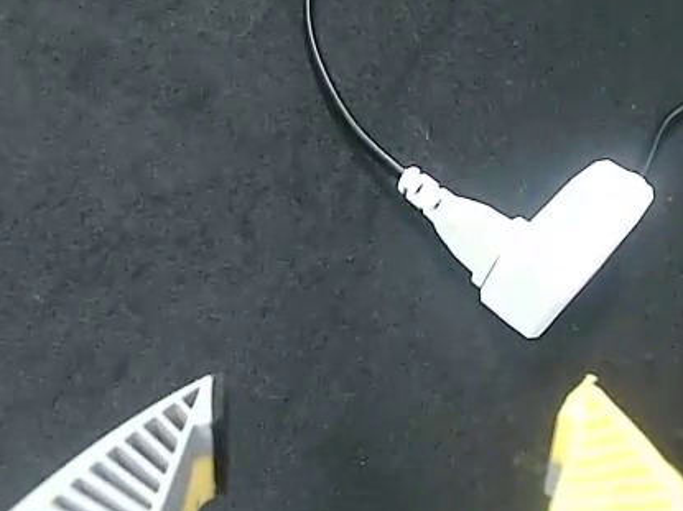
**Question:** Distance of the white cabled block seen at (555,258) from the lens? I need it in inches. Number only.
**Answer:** 8.0

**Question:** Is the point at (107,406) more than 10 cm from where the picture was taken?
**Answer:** Yes

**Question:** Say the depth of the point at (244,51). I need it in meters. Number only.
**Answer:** 0.240

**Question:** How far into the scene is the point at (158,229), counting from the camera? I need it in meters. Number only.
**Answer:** 0.211

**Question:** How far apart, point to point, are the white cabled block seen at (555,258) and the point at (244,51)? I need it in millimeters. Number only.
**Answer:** 115

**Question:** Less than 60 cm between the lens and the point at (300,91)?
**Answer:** Yes

